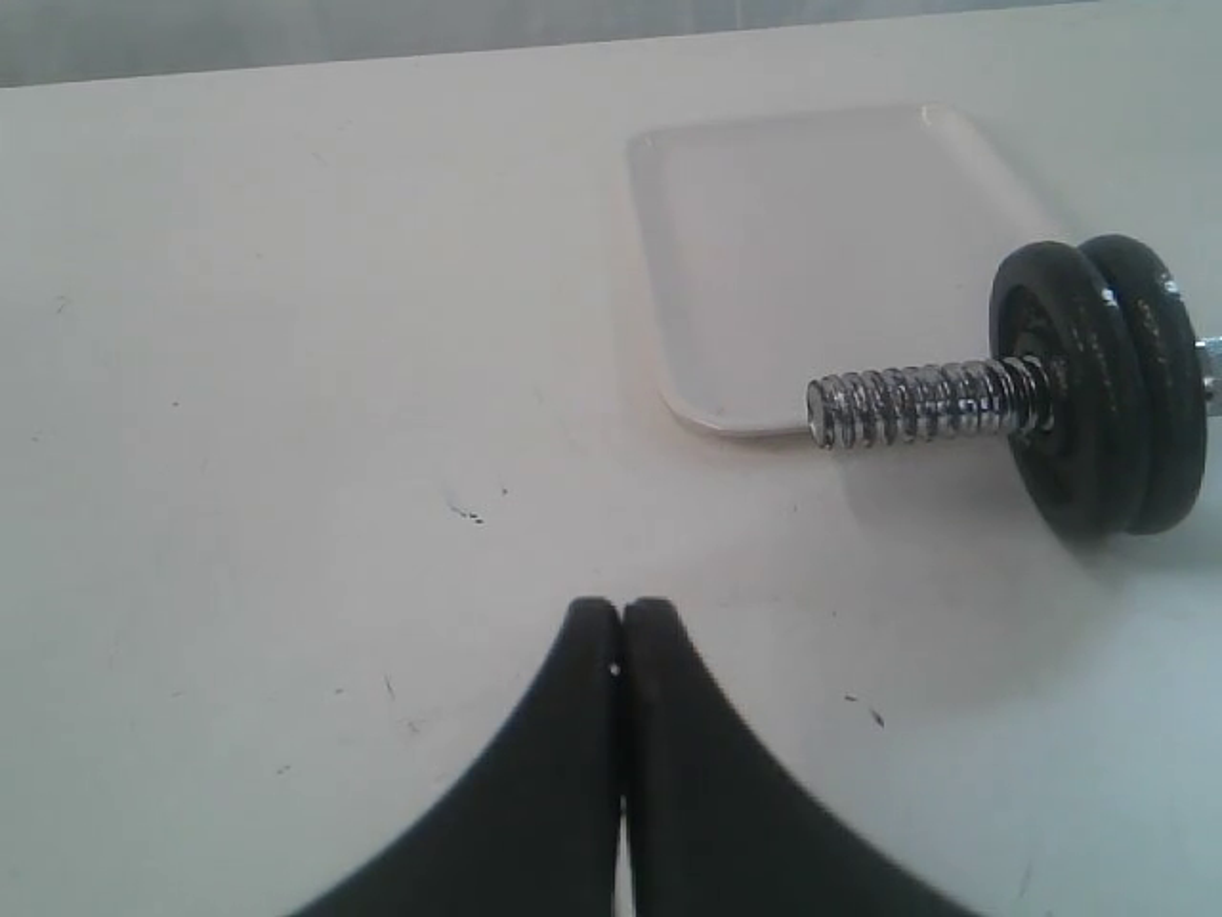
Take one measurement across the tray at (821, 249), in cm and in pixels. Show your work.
True size ≈ 17.8 cm
Opposite edges: (652, 290), (1025, 241)
Size in the image = sqrt((1025 - 652)^2 + (290 - 241)^2) = 376 px
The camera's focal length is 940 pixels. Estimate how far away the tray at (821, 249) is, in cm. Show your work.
Distance from the camera = focal length * true size / size in the image = 940 * 17.8 / 376 = 44.5 cm
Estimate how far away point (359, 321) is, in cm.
41.5
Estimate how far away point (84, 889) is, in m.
0.238
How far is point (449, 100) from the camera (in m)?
0.596
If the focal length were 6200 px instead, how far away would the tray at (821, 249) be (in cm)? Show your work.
Distance from the camera = focal length * true size / size in the image = 6200 * 17.8 / 376 = 293.5 cm
